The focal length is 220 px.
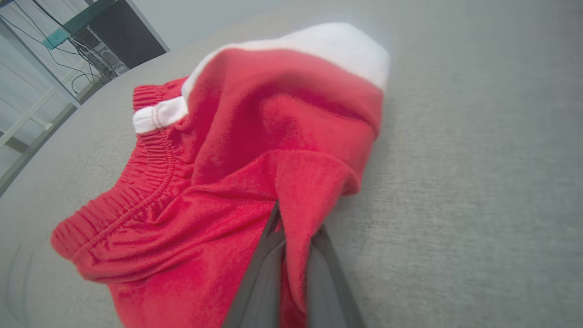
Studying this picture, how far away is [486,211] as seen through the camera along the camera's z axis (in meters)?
0.086

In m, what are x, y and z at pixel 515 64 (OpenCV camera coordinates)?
(0.117, -0.062, 0.111)

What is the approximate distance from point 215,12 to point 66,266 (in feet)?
2.478

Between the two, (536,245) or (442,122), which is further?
(442,122)

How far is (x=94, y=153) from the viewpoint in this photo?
0.263m

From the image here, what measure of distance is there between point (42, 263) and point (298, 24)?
35.4cm

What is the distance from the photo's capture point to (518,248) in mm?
78

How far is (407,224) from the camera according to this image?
9.5 cm

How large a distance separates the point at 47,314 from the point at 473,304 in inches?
11.66

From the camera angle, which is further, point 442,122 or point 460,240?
point 442,122

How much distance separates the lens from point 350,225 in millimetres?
104

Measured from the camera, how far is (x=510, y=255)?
7.8cm

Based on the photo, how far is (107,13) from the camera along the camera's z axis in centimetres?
108.6

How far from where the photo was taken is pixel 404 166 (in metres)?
0.107

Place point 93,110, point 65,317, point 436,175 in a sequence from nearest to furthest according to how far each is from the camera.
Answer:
point 436,175 < point 65,317 < point 93,110

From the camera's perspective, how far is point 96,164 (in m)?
0.242

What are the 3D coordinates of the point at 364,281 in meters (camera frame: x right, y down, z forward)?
(0.030, 0.041, 0.093)

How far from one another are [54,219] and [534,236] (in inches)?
14.62

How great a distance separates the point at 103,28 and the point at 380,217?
1577 mm

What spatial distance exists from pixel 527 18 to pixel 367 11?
115 millimetres

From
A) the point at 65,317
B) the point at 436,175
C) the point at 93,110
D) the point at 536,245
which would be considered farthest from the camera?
the point at 93,110

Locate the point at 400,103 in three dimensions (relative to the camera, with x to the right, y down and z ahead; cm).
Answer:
(6.1, -4.5, 12.5)

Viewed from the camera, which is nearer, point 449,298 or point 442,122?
point 449,298
